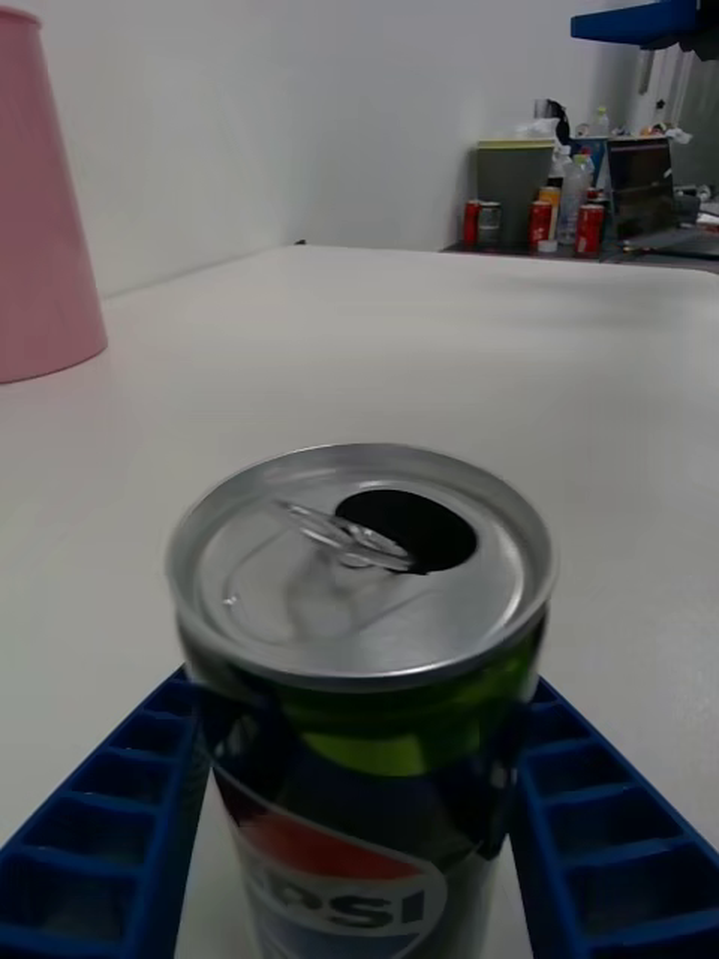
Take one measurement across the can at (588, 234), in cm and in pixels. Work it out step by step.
True size ≈ 11.8 cm
Opposite edges: (586, 256), (593, 204)
Size in the image = √((593 − 586)² + (256 − 204)²) = 52 px
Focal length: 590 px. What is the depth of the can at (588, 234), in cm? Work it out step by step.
Distance from the camera = focal length × true size / size in the image = 590 × 11.8 / 52 = 133.9 cm
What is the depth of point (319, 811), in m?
0.075
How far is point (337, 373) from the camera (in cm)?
43.0
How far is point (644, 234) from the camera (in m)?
1.518
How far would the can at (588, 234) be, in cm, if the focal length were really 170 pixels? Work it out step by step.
Distance from the camera = focal length × true size / size in the image = 170 × 11.8 / 52 = 38.6 cm
